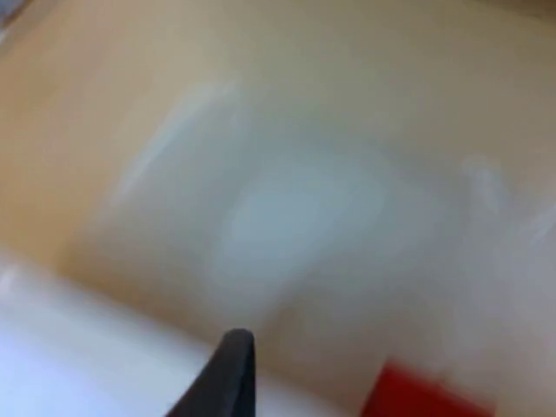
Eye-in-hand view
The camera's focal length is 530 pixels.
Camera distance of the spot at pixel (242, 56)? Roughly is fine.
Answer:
Maybe 15 inches.
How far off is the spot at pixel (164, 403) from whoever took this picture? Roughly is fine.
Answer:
It's 11 inches away.
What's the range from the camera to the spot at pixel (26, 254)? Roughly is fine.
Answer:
Roughly 13 inches from the viewpoint.
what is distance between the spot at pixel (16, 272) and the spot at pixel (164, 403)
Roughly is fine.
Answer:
I get 5 inches.
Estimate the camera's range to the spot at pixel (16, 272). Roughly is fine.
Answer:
12 inches or so.
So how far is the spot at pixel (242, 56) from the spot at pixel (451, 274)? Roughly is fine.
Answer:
Approximately 8 inches.
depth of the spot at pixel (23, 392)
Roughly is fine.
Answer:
Looks like 11 inches.
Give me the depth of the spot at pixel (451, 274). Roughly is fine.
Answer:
It's about 12 inches away.
